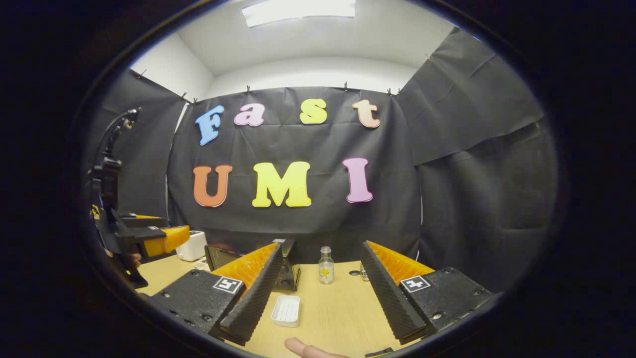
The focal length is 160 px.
The spot at [325, 204] lies at roughly 36 inches from the camera.
The spot at [394, 153] lies at roughly 38 inches from the camera.
The spot at [360, 130] has a depth from the camera of 39 inches.
Looking through the camera, the spot at [225, 124] is about 37 inches away.
Seen from the camera, the spot at [363, 101] lies at a depth of 41 inches.
In the depth comparison of the spot at [413, 115] and the spot at [223, 258], the closer one is the spot at [223, 258].
As the crow flies, the spot at [363, 101] to the spot at [394, 153] is 21 inches.
